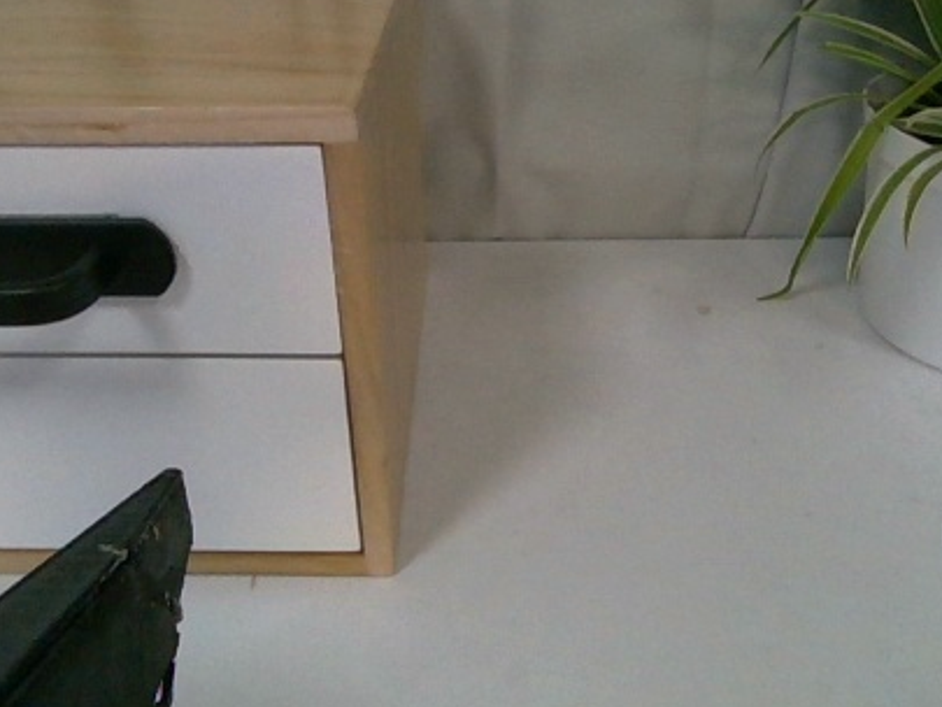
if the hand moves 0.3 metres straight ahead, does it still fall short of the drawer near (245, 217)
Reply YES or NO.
NO
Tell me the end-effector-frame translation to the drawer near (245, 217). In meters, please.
left by 0.084 metres, down by 0.063 metres, forward by 0.197 metres
